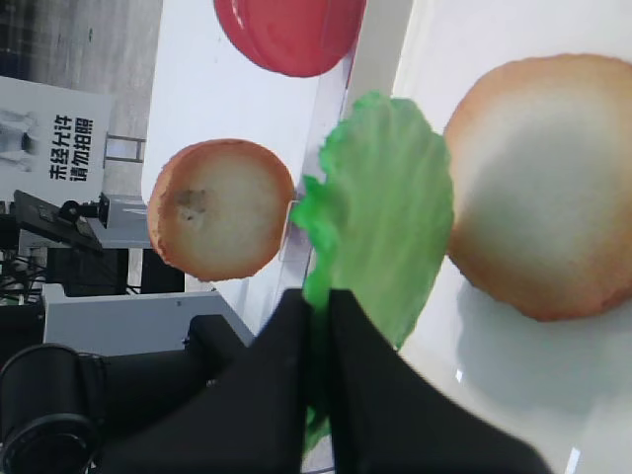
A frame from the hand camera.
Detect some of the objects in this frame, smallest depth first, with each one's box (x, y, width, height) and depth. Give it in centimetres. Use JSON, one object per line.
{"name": "bread bun", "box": [445, 54, 187, 267], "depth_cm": 17.7}
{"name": "white tray", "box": [394, 0, 238, 474], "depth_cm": 18.3}
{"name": "bread bun", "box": [148, 139, 145, 142], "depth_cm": 30.4}
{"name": "white sign", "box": [0, 77, 113, 128], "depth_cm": 251.4}

